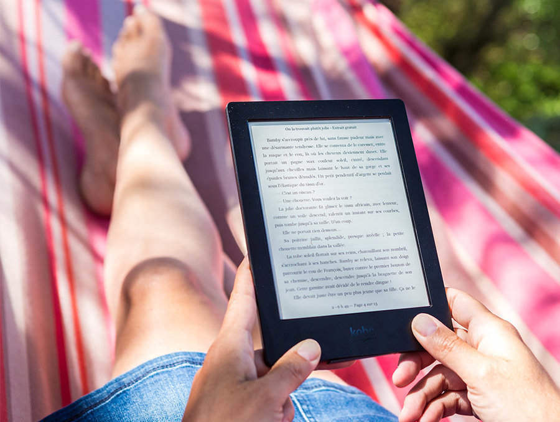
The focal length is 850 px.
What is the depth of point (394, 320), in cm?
49.4
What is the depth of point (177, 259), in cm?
63.2
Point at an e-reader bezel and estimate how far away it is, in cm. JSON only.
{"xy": [259, 254], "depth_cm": 48.7}
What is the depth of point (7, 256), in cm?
66.7
